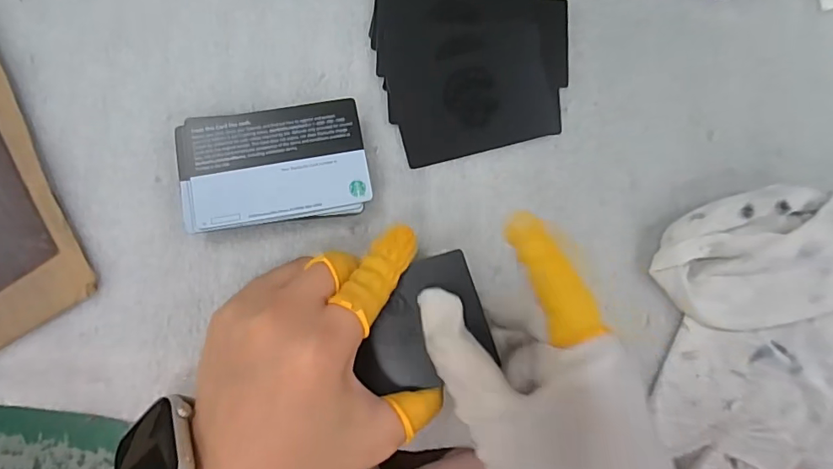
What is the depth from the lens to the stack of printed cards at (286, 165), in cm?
25.1
